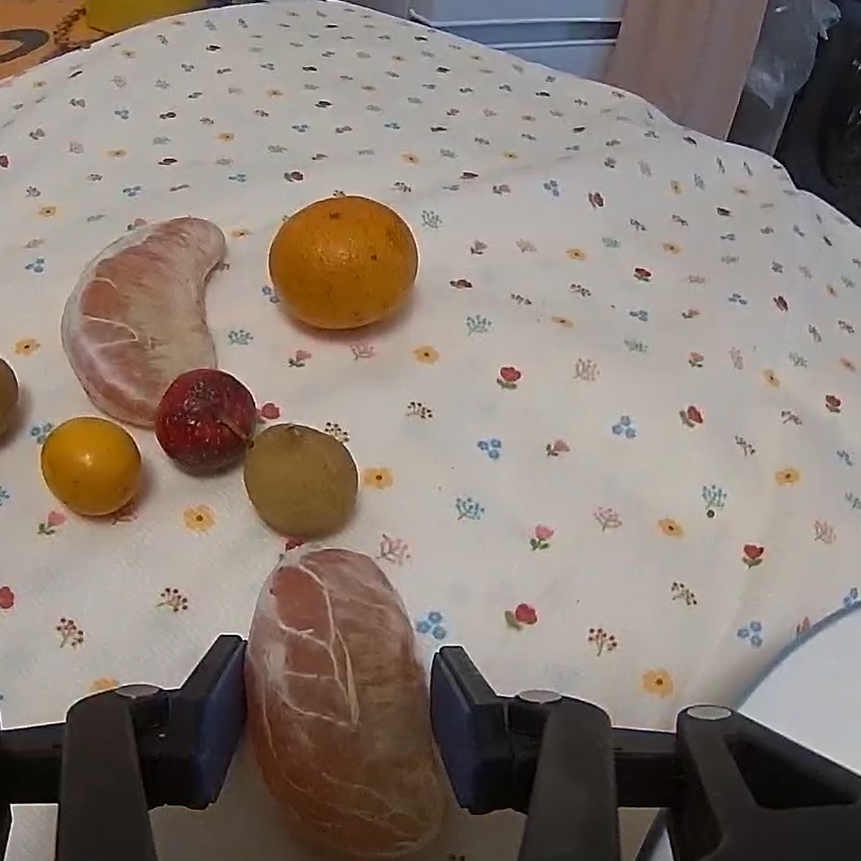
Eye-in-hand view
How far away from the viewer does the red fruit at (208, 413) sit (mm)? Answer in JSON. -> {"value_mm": 192}
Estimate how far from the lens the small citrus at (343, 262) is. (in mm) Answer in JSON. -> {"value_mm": 219}
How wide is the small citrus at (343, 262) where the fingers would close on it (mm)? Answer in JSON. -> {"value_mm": 44}
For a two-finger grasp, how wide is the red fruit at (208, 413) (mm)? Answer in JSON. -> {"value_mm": 25}
